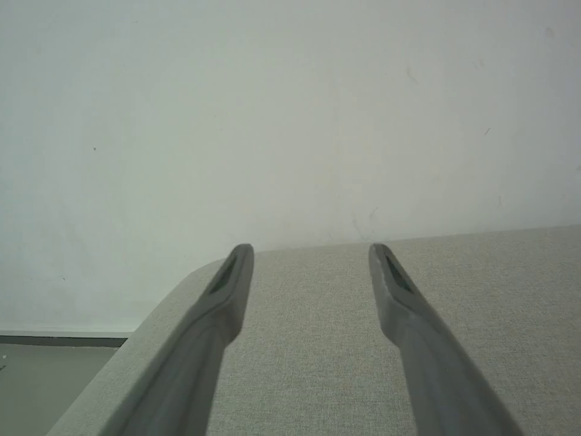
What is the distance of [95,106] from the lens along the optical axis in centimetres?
57.8

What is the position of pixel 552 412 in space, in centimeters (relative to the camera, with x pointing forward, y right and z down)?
(16.4, 16.3, 12.2)

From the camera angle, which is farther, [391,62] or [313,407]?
[391,62]

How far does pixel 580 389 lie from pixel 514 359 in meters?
0.041

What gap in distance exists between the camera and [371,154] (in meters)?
0.520

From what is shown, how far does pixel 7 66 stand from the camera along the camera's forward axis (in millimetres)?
572

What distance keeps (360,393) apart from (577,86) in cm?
54.9

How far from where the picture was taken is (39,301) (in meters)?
0.871

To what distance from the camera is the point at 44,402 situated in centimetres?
79.3

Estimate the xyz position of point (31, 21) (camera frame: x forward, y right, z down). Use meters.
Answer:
(0.525, -0.454, -0.344)

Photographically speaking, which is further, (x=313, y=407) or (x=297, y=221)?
(x=297, y=221)

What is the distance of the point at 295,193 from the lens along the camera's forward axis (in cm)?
58.3

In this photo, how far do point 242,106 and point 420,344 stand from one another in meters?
0.526

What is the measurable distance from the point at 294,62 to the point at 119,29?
0.301 m

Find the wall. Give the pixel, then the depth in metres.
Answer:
[298, 121], 0.521 metres

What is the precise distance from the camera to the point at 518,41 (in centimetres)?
39.6

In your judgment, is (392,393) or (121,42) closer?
(392,393)

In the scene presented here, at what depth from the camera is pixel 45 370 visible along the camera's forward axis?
0.881 metres
